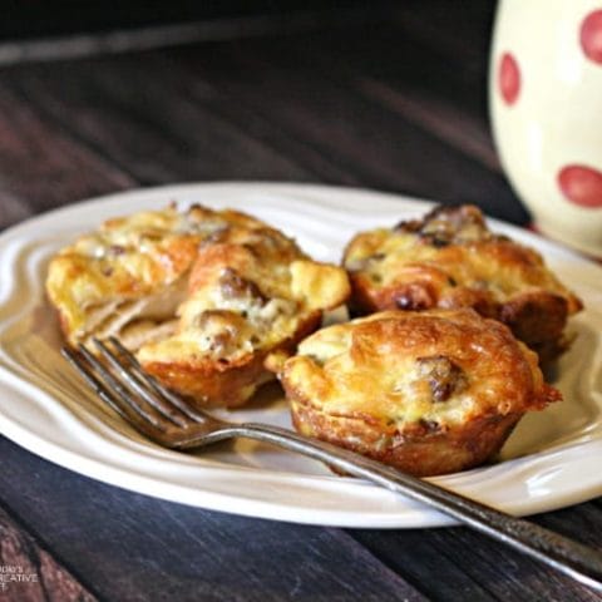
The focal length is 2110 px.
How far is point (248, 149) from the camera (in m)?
0.70
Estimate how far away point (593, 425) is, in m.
0.50
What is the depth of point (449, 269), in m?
0.52
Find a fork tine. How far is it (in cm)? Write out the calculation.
Location: (110, 395)
Edges: (62, 349), (156, 438)
Apparent span = √((156 - 62)² + (438 - 349)²) = 129 px
Actual span ≈ 3.1 cm
Distance from the camera = focal length × actual span / apparent span = 2110 × 3.1 / 129 = 50.7 cm
